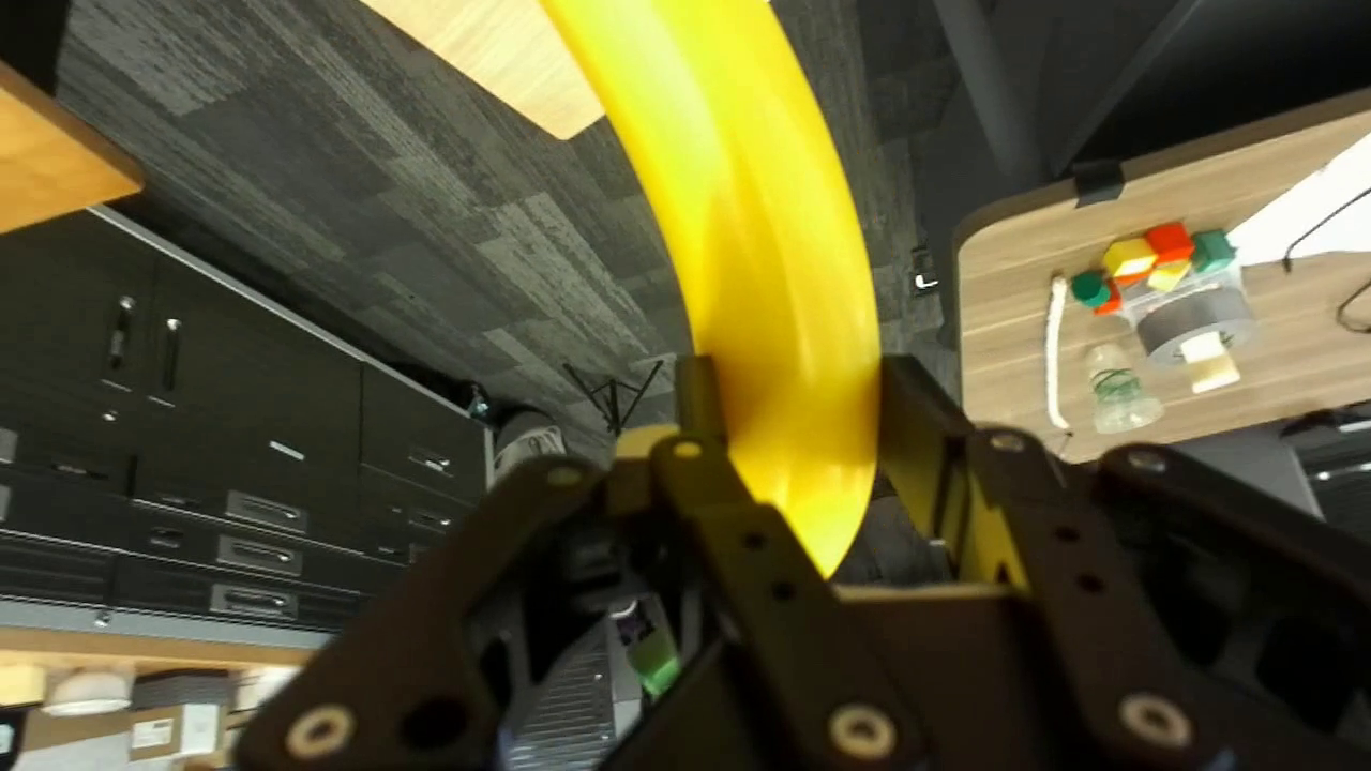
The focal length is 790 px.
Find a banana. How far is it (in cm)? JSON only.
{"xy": [739, 215], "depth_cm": 13.8}
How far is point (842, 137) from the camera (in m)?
1.732
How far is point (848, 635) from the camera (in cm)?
7.9
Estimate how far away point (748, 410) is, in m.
0.152
